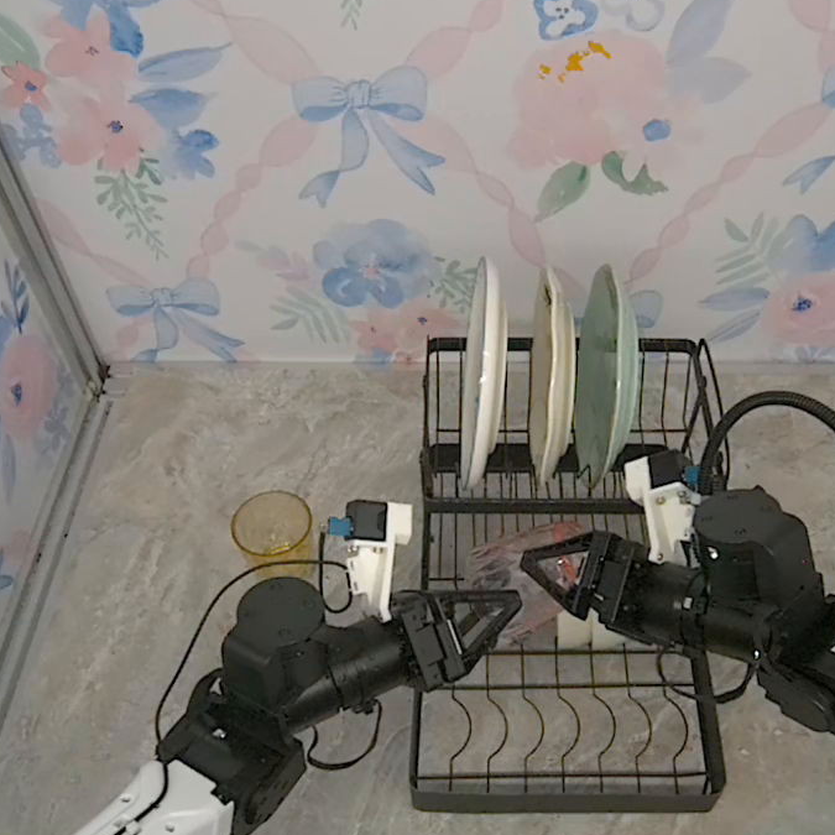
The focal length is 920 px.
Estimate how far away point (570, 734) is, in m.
0.91
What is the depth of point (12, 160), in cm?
101.2
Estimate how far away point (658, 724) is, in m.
0.92
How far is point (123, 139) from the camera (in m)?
1.01
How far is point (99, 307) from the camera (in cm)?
118.4
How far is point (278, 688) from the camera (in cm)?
60.5
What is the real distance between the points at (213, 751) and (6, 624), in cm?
56.9
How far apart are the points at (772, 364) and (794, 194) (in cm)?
26.9
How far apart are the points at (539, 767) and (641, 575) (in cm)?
30.2
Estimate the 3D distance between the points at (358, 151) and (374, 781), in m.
0.67
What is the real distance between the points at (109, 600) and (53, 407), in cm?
31.7
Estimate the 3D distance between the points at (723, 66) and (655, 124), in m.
0.09
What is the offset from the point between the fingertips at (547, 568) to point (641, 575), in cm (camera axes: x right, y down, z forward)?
6.4, -0.4, -8.2
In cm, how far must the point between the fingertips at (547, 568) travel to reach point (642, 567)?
10.4
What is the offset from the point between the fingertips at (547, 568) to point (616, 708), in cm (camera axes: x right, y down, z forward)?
8.1, 15.8, 15.9
